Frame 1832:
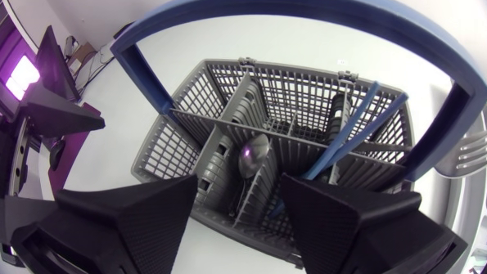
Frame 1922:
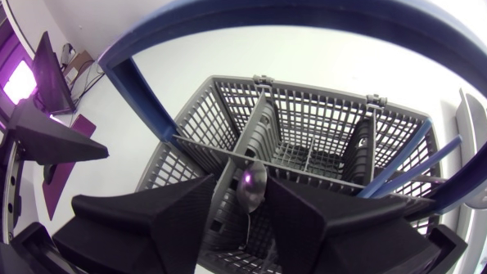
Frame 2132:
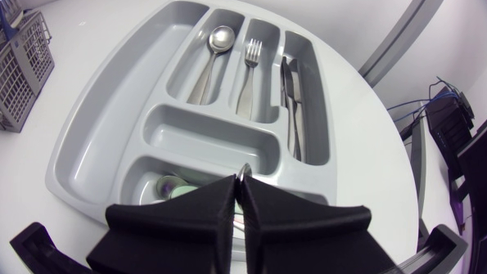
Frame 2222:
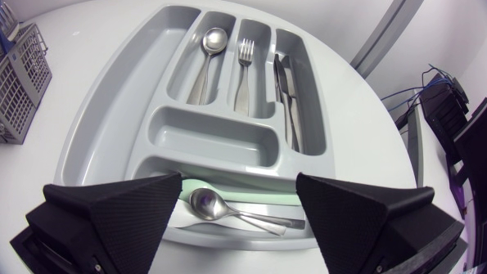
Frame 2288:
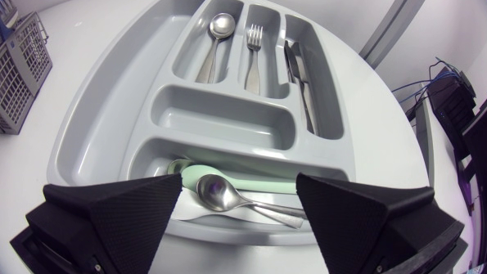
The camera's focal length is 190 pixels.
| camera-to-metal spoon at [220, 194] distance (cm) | 14.1 |
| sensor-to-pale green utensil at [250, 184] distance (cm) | 16.5 |
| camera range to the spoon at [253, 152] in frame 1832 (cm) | 13.3 |
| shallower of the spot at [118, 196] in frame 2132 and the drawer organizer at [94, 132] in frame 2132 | spot at [118, 196] in frame 2132 |
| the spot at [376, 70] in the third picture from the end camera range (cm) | 40.6 |
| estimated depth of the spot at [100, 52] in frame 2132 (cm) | 22.2 |
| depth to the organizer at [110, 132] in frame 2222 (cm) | 17.9 |
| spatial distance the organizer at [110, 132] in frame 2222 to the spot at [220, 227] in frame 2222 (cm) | 16.4 |
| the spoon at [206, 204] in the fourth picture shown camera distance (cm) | 15.6 |
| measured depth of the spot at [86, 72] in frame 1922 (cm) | 85.4 |
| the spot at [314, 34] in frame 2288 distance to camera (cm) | 26.9 |
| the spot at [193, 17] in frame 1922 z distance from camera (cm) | 3.6 |
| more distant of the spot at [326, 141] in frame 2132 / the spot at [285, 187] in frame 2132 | spot at [326, 141] in frame 2132 |
